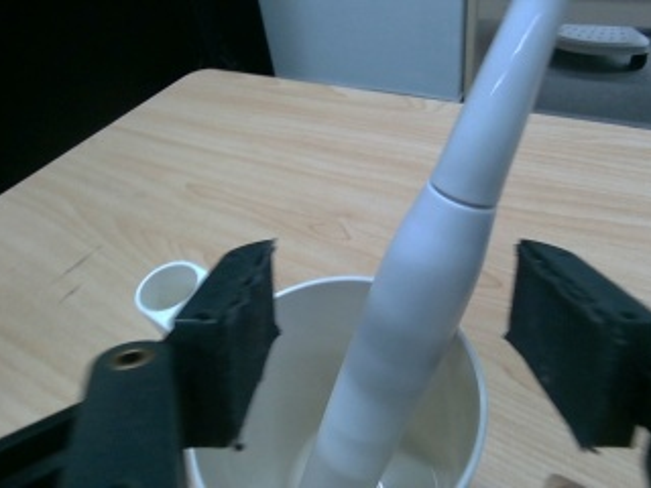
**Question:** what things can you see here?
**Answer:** a table, a white cup, a long white tapered object, two dark gripper fingers and a grey panel in the background.

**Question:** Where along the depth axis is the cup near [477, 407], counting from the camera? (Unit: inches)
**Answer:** 4.2

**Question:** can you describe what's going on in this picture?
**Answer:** a white cup sits on a light wooden-looking table with a long, smooth white stick-like object leaning out of it. dark gripper fingers are on either side of the cup. behind the table there's a pale grey panel and a dark area on the left.

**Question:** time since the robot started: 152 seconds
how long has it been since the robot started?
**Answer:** 152 seconds

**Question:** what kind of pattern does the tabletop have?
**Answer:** it has a light wood grain pattern.

